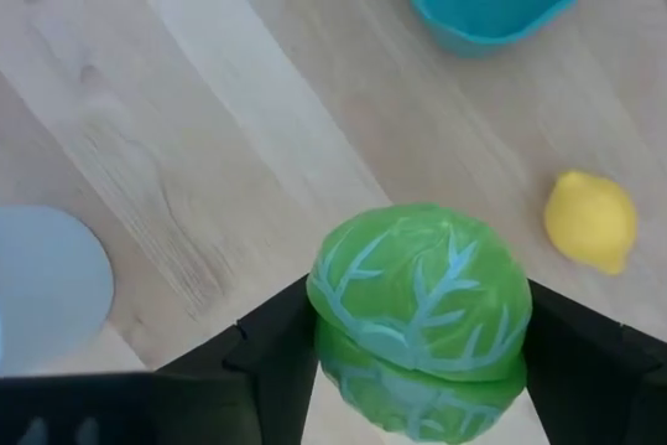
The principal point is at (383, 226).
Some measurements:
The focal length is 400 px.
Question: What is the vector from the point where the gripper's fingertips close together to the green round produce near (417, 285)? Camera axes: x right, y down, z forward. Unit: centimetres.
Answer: -0.3, -0.8, -3.2

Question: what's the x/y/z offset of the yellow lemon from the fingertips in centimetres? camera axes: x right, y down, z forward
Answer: 9.3, -2.7, 8.9

